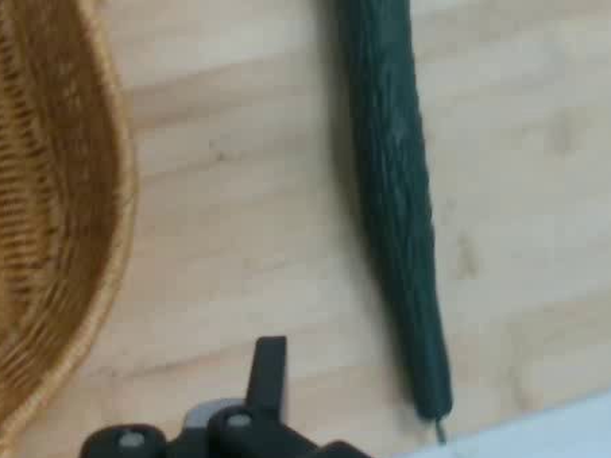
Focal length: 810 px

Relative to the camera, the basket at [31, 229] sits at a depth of 41 cm.
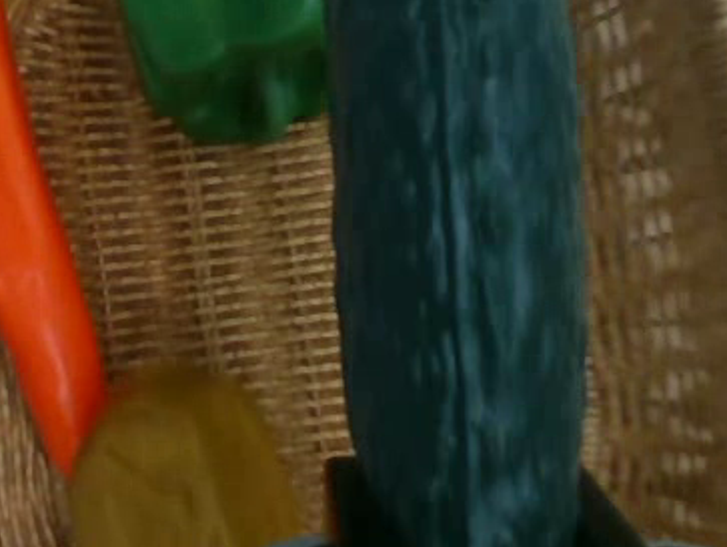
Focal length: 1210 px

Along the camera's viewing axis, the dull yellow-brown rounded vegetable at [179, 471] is 33 cm out.
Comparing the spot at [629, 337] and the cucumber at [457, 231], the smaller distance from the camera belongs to the cucumber at [457, 231].
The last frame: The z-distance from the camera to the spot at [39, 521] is 37 cm.
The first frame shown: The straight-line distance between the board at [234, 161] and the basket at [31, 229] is 10 cm.
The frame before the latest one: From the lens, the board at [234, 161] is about 42 cm away.
